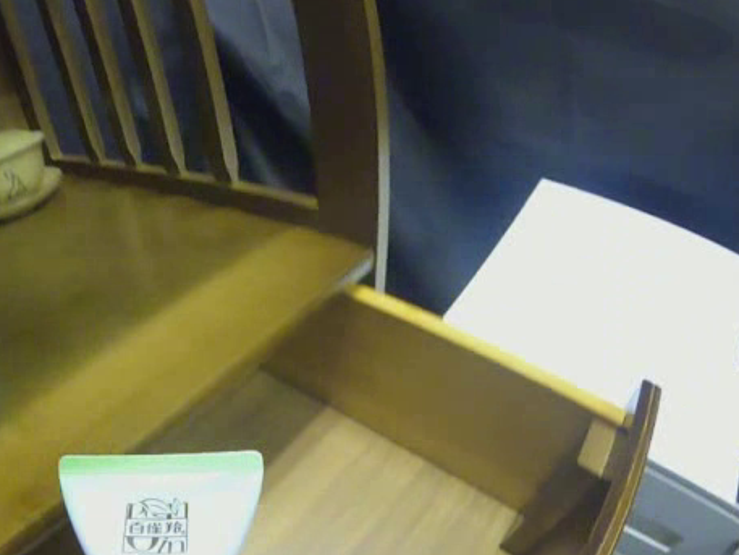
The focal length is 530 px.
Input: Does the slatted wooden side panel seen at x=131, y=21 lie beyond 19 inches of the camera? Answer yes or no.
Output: no
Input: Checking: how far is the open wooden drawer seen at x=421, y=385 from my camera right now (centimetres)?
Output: 26.7 centimetres
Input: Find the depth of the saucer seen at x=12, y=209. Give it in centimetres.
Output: 31.2 centimetres
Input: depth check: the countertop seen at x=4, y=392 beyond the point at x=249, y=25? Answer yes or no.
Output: no
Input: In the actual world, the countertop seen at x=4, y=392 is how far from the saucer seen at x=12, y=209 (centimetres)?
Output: 20.5 centimetres
